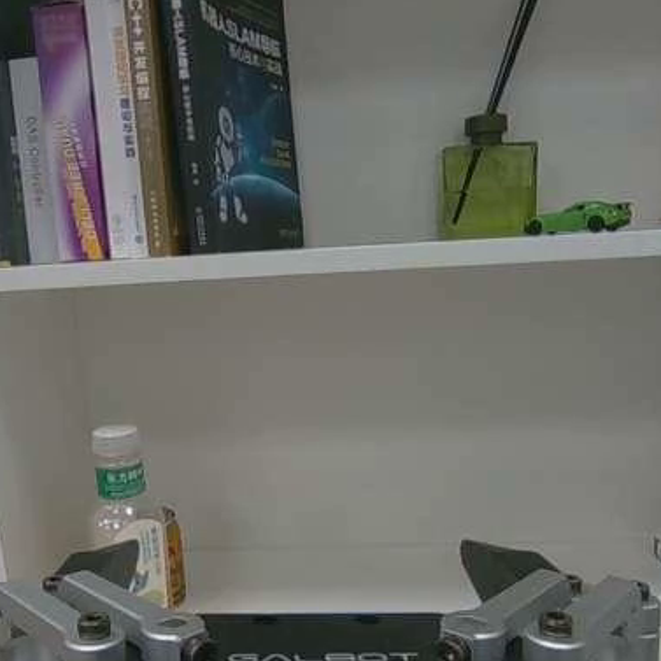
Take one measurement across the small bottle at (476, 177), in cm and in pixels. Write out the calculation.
Physical size ≈ 8.4 cm
Endpoints: (442, 177), (535, 177)
Size in the image = 535 - 442 = 93 px
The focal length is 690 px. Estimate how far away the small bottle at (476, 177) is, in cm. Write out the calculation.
Depth = focal length * physical size / size in the image = 690 * 8.4 / 93 = 62.3 cm
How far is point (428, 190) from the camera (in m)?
0.678
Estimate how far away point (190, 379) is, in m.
0.740
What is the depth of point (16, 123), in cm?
54.7
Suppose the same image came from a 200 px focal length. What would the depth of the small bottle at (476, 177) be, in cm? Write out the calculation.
Depth = focal length * physical size / size in the image = 200 * 8.4 / 93 = 18.1 cm
